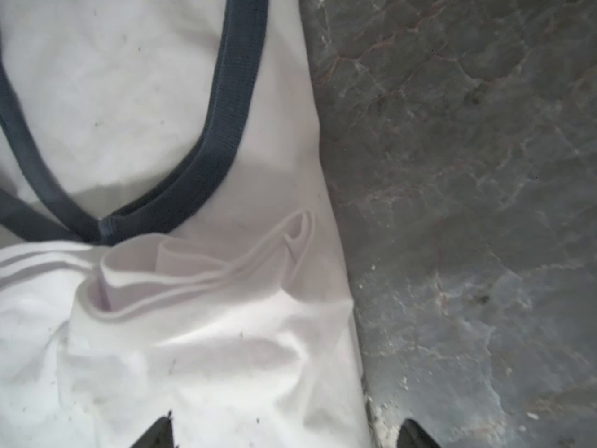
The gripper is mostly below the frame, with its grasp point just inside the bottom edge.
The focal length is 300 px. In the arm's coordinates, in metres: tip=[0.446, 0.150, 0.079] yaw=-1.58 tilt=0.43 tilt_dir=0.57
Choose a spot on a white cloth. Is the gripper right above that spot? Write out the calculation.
White cloth: at (244, 355)
Going straight down, the gripper lands at: (305, 375)
Error right in the image ~ -0.026 m
Error up in the image ~ 0.008 m
Image right, in the arm's axes = (cos(yaw), sin(yaw)) = (cos(-1.58), sin(-1.58)) = (-0.009, -1.000)
Image up, in the arm's axes = (-sin(yaw), cos(yaw)) = (1.000, -0.009)
Move = error right * image right + error up * image up = -0.026 * (-0.009, -1.000) + 0.008 * (1.000, -0.009) = (0.008, 0.026) m
Target = tip + move = (0.446, 0.150) + (0.008, 0.026) = (0.454, 0.176) m
Length of the move = sqrt(0.008**2 + 0.026**2) = 0.027 m
Lined up (within 0.02 m)? 0.027 >= 0.02, so no
